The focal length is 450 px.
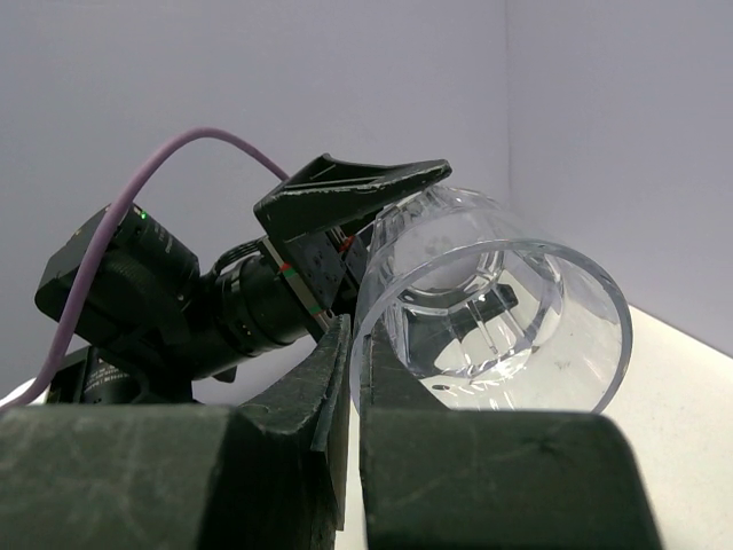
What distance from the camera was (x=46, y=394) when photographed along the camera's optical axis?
27.0 cm

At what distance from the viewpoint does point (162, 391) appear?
26.3 centimetres

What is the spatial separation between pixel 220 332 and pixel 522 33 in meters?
0.689

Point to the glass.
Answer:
(494,320)

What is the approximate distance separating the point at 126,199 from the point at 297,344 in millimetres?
571

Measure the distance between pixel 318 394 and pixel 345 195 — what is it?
0.125 meters

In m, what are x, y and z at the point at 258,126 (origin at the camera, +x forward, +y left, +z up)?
(0.574, 0.150, 0.187)

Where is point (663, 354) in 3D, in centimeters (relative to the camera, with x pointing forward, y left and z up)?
(68.8, -44.5, -12.7)

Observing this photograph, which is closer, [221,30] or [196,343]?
[196,343]

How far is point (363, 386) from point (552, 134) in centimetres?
76.9

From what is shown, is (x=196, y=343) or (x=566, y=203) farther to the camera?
(x=566, y=203)

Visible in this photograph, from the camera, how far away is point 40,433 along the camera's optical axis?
33 millimetres

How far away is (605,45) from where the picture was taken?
606 millimetres

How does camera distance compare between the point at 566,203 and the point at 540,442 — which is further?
the point at 566,203

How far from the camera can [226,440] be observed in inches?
1.28

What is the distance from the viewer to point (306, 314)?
233 mm

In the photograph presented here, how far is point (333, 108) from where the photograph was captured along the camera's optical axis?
0.622 meters

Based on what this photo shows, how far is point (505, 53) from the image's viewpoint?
29.57 inches
